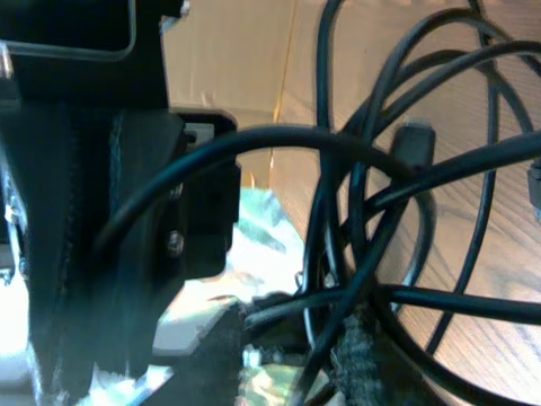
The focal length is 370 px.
Query: Estimate the extra distance from the camera to point column 401, row 270 compared with point column 122, row 51.
Result: approx. 0.330 meters
Query: Estimate the extra distance from the camera to point column 216, row 227 compared with point column 124, row 146.
Result: approx. 0.048 meters
Query: Estimate the extra distance from the camera to point column 275, row 60 compared with point column 311, row 159.
Result: approx. 0.142 meters
